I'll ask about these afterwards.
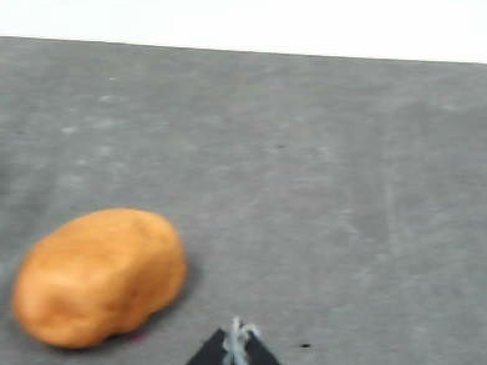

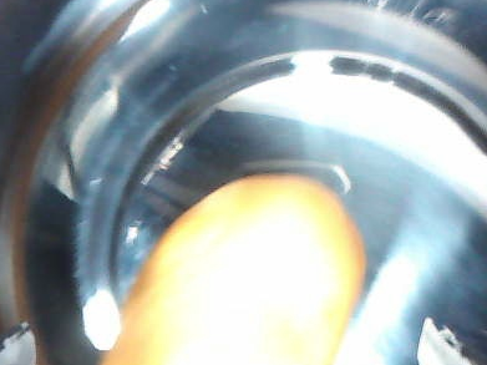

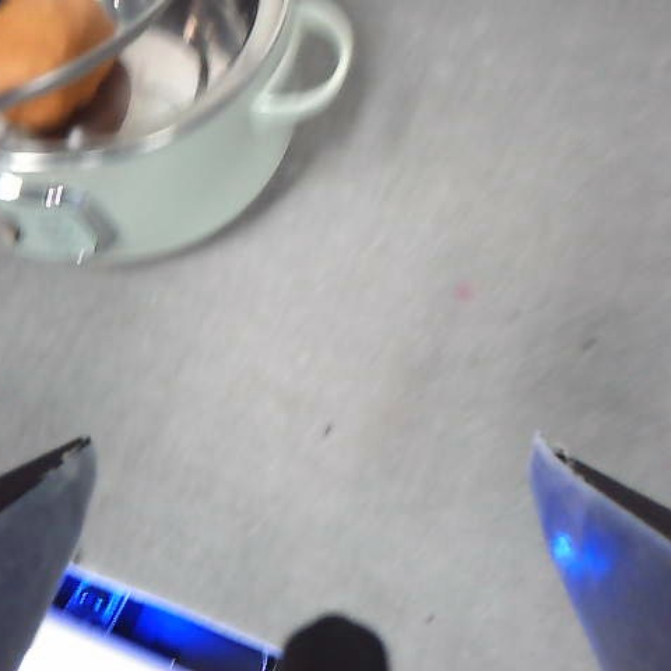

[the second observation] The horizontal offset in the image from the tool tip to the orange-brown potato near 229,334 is 0.2 cm to the left.
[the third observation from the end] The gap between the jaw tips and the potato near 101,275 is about 13.8 cm.
